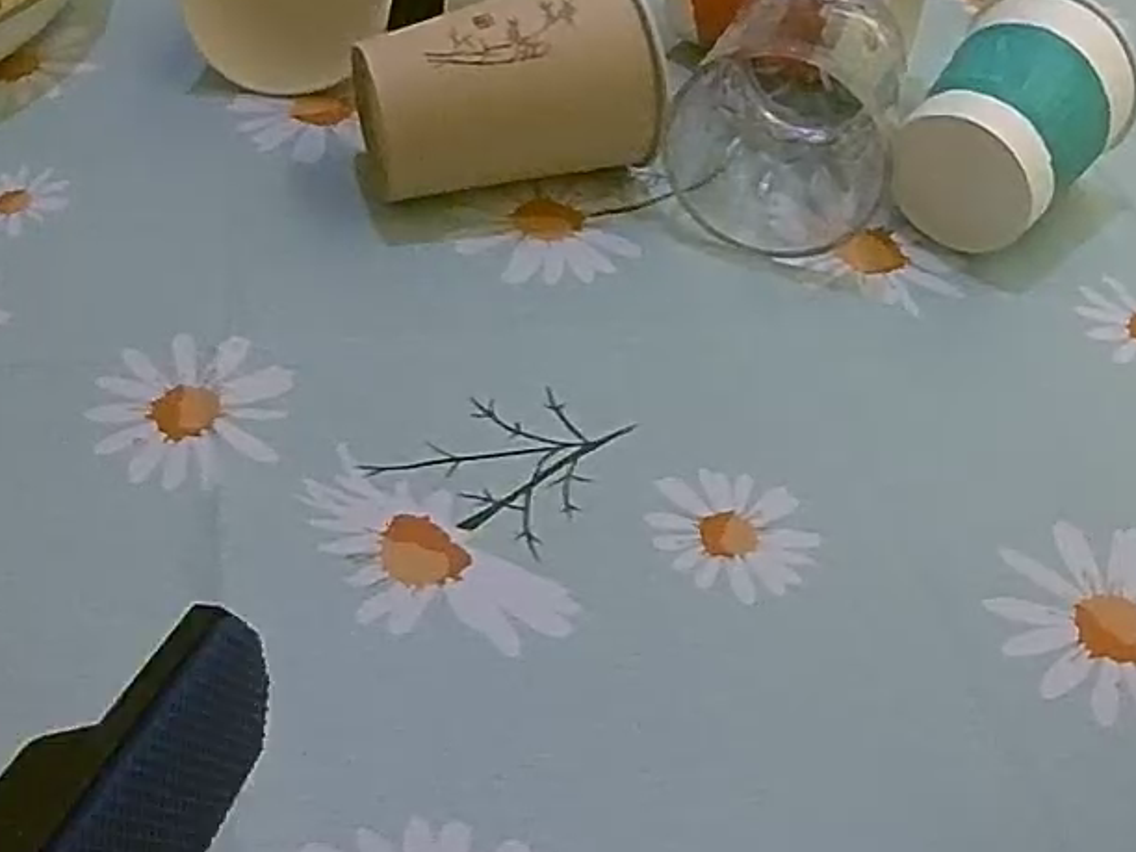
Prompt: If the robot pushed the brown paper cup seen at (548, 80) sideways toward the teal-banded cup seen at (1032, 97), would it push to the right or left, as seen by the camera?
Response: Right

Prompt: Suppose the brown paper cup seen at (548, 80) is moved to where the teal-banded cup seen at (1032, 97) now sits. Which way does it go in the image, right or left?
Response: Right

